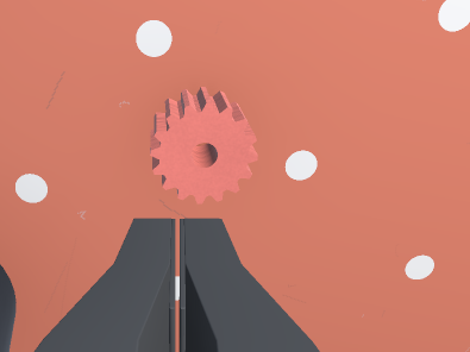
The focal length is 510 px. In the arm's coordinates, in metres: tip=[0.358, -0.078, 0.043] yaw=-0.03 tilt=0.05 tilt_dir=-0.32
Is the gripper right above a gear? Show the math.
Gear: pixel (205, 160)
Going straight down, the gripper lands at: (170, 185)
Gap right in the image ≈ 0.011 m
Gap up in the image ≈ 0.005 m
Image right, in the arm's axes = (cos(yaw), sin(yaw)) = (cos(-0.03), sin(-0.03)) = (1.000, -0.030)
Image up, in the arm's axes = (-sin(yaw), cos(yaw)) = (0.030, 1.000)
Move = gap right · image right + gap up · image up = 0.011 · (1.000, -0.030) + 0.005 · (0.030, 1.000) = (0.011, 0.005) m
Target = tip + move = (0.358, -0.078) + (0.011, 0.005) = (0.369, -0.073) m
Distance to move = √(0.011² + 0.005²) = 0.012 m
Lined up (within 0.02 m)? 0.012 < 0.02, so yes
